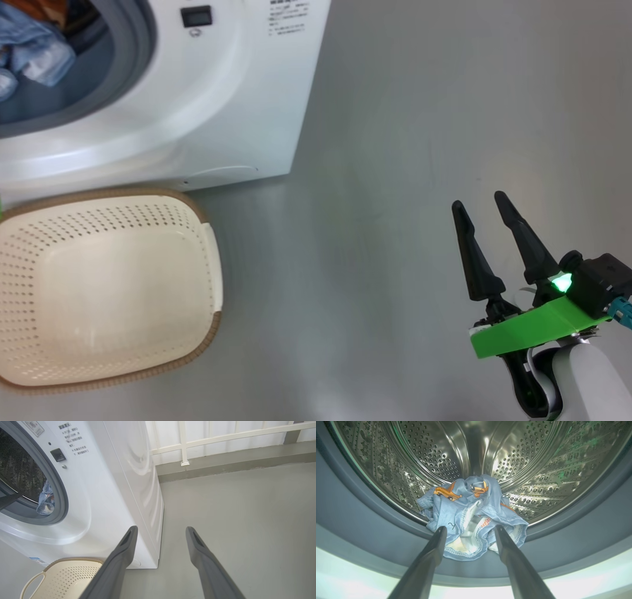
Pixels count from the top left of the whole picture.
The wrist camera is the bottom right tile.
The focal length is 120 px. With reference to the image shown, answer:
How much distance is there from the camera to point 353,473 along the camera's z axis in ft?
0.372

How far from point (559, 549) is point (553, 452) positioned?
0.319m

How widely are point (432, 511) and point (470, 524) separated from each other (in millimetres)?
70

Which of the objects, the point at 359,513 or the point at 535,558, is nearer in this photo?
the point at 359,513

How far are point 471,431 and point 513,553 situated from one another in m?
0.360

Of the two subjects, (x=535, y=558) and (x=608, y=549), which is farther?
(x=535, y=558)

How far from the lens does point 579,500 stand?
16.1cm

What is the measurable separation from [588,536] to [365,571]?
24.4 centimetres

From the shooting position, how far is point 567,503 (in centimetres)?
17.1

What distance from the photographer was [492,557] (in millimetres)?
175

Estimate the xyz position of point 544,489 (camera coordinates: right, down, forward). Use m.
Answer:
(0.202, -0.051, 0.347)

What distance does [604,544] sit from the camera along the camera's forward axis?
119 millimetres

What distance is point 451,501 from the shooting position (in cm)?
17.6

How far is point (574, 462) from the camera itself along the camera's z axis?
29.5 centimetres

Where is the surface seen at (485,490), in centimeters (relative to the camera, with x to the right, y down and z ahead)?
(1.6, -2.3, 16.8)

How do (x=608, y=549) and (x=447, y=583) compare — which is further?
(x=447, y=583)

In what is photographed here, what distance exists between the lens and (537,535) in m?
0.180
